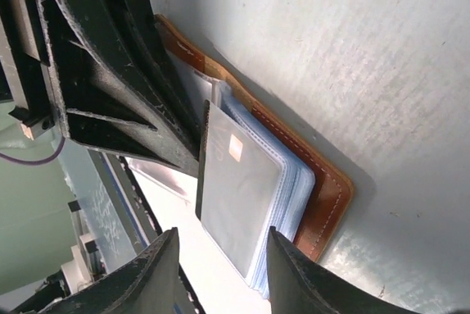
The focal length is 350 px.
Give the distance from the end effector fingertips to the grey card at x=240, y=181.
roughly 1.1 inches
